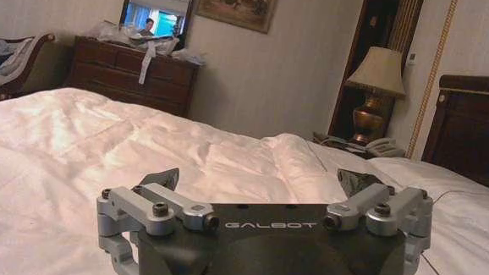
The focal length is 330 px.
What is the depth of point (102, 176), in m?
0.771
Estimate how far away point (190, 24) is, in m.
3.620
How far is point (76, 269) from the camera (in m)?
0.462
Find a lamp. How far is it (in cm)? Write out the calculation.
Position in the image: (377, 75)
Edges: (354, 118), (400, 53)
Apparent size = sqrt((400 - 354)^2 + (118 - 53)^2) = 80 px
Physical size: about 58.1 cm
Distance from the camera = focal length * physical size / apparent size = 330 * 58.1 / 80 = 239.7 cm
